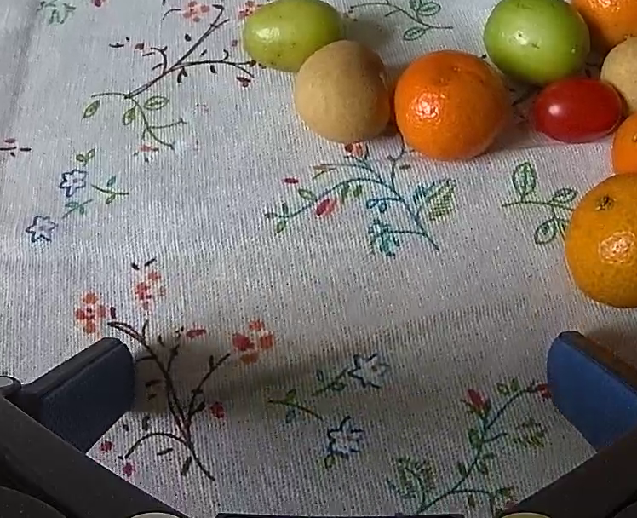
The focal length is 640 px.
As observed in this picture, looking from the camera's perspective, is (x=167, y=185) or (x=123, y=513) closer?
(x=123, y=513)

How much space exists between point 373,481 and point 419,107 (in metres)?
0.095

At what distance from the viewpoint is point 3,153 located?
0.614 feet

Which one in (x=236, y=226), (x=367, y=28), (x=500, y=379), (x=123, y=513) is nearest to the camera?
(x=123, y=513)

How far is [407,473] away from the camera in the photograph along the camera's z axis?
0.473ft

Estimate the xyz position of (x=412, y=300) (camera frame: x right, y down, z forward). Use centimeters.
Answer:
(2.4, 1.1, 16.2)

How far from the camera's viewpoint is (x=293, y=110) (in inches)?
7.44

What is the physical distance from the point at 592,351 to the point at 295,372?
2.78 inches

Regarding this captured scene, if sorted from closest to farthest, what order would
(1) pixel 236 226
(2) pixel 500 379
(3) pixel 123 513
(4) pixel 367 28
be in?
(3) pixel 123 513, (2) pixel 500 379, (1) pixel 236 226, (4) pixel 367 28

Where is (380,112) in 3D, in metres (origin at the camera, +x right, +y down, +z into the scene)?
(0.017, -0.039, 0.169)

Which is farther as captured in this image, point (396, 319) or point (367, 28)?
point (367, 28)

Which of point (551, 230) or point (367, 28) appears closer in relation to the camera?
point (551, 230)

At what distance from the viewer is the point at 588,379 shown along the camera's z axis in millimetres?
121

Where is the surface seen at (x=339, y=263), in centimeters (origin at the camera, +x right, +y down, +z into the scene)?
(0.5, 0.1, 16.7)

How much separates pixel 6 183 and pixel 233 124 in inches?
2.97

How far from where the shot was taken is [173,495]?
0.472ft

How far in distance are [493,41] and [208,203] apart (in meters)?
0.097

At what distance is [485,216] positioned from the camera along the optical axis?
0.171 metres

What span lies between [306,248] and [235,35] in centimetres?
8.3

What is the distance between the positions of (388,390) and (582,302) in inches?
2.22

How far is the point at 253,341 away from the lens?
16.0cm

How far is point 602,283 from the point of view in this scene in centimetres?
14.3

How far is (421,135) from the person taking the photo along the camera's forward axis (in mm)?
165
